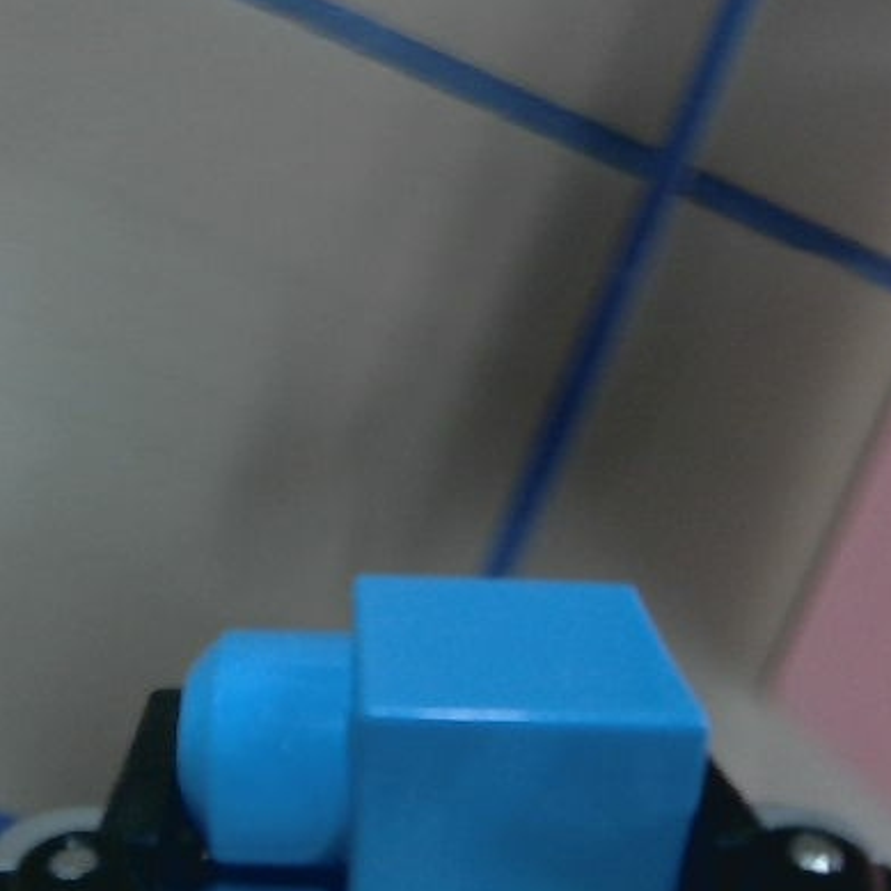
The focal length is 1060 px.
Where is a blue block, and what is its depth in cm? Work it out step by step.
Position in the image: (527, 722)
Opposite edges: (351, 735), (706, 743)
Apparent size = sqrt((706 - 351)^2 + (743 - 735)^2) = 355 px
Actual size ≈ 3.6 cm
Distance = focal length * actual size / apparent size = 1060 * 3.6 / 355 = 10.7 cm
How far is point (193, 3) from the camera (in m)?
0.294
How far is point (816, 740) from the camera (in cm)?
32.9
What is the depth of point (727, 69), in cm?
31.4
